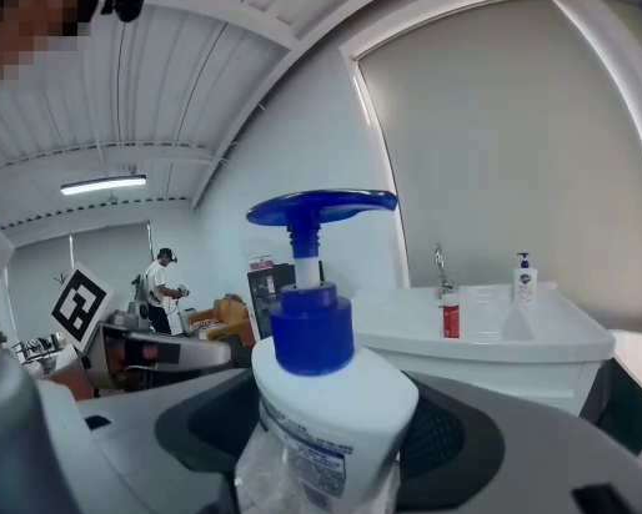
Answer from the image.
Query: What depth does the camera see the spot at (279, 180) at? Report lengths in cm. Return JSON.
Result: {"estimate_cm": 160.5}
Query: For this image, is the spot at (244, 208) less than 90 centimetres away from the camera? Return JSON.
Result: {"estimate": false}
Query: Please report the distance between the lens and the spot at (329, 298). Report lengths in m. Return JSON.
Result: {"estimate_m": 0.082}
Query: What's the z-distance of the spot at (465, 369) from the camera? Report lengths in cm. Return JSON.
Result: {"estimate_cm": 37.5}
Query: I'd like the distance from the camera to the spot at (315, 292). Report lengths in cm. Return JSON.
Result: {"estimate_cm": 8.0}
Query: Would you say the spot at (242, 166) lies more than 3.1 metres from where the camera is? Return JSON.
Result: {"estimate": false}
